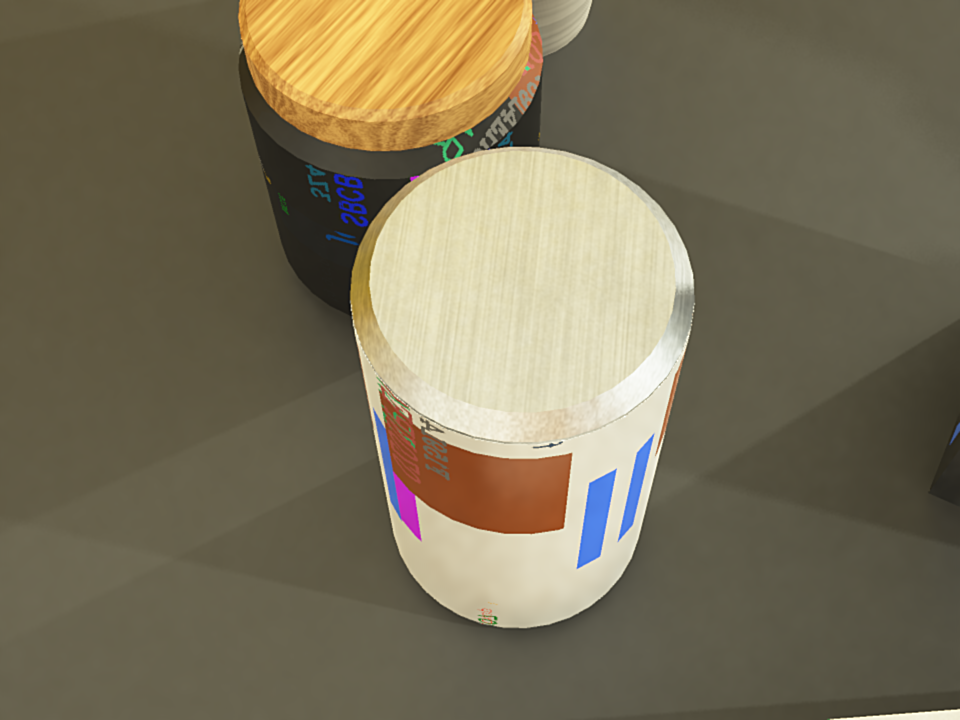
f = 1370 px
The can near (520, 375) lies at roughly 249 mm from the camera.
The point at (481, 285) lies at roughly 258 mm from the camera.
The point at (10, 658) lies at roughly 350 mm from the camera.
The point at (547, 472) lies at roughly 260 mm from the camera.
The point at (378, 349) lies at roughly 254 mm from the camera.
The point at (502, 548) lies at roughly 296 mm from the camera.
The distance from the camera to the point at (859, 441) is 375 mm.
